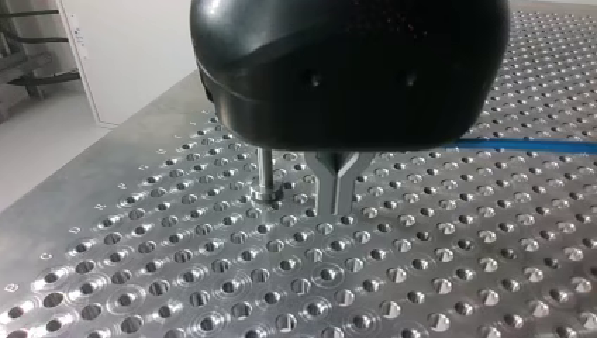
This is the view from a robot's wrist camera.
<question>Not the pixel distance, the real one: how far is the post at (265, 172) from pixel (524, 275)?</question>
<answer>0.139 m</answer>
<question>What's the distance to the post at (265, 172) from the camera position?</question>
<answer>0.239 m</answer>
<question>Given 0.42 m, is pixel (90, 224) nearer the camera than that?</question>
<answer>yes</answer>
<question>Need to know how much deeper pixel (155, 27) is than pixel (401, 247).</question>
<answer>1.142 m</answer>
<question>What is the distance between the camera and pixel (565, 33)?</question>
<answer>0.488 m</answer>
